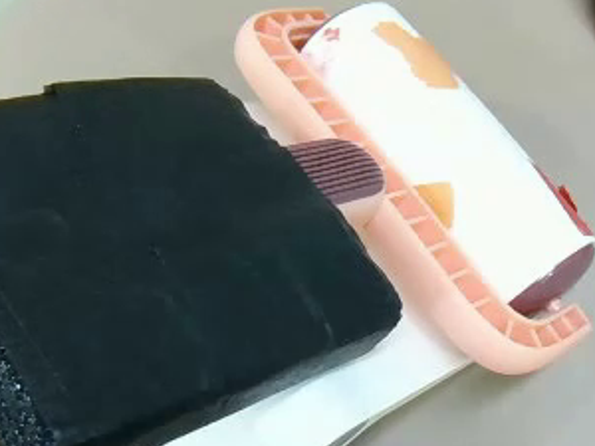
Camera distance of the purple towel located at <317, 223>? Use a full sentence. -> There isn't a purple towel in this view.
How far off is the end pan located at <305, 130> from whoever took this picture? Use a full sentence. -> I can't see the end pan here.
Need depth of point <92, 429> from the camera. Use a full sentence. -> From the viewpoint of this photo, point <92, 429> is 10.2 cm away.
Point to a black foam block. -> <131, 266>
Let me check the distance from point <4, 316> to point <116, 435>. Use a full sentence. -> The distance of point <4, 316> from point <116, 435> is about 2.6 cm.
Find the lint roller. Give the pixel, then the depth in cm. -> <451, 155>, 19.6 cm
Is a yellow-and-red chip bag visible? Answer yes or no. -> No.
